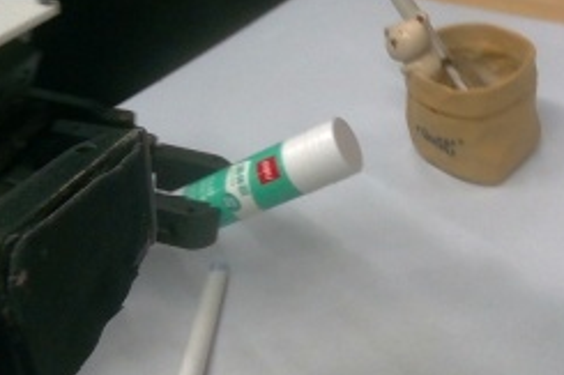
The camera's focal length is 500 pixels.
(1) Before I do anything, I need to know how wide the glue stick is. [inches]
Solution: Somewhere near 0.9 inches.
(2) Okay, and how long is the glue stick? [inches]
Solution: Maybe 2.8 inches.
